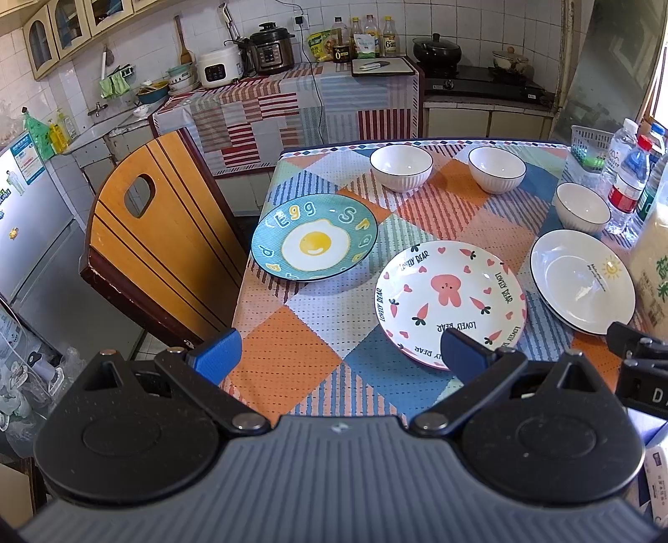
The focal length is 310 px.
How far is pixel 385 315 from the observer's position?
1.210ft

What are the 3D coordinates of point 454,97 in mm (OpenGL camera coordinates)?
(561, 758, -1271)

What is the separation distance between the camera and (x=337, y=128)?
54.11 inches

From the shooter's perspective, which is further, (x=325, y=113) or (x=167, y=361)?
(x=325, y=113)

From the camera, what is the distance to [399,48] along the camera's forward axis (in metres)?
1.414

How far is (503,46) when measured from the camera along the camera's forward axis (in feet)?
4.331

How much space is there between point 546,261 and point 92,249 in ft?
2.061

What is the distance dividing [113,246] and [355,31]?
159.1 cm

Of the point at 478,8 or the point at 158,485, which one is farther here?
the point at 478,8

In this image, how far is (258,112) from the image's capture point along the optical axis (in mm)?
1310

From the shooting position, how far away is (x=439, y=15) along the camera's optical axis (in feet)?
4.107

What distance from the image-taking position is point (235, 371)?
0.359m

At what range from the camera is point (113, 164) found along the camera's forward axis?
1465mm

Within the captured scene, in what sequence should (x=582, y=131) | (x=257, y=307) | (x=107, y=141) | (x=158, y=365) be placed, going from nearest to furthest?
(x=158, y=365), (x=257, y=307), (x=582, y=131), (x=107, y=141)

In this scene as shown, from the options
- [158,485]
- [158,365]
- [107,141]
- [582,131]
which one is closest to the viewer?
[158,485]

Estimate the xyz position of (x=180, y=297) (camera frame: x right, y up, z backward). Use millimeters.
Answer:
(-265, -68, -478)

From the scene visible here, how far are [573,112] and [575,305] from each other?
3.466 ft

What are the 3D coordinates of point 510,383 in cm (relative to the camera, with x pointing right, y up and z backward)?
(4.9, -3.6, -7.3)

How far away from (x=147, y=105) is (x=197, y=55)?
16.16 inches

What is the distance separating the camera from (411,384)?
0.326 m

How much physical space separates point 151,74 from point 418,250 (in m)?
1.980

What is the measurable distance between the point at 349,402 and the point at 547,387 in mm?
290

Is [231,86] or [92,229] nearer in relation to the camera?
[92,229]
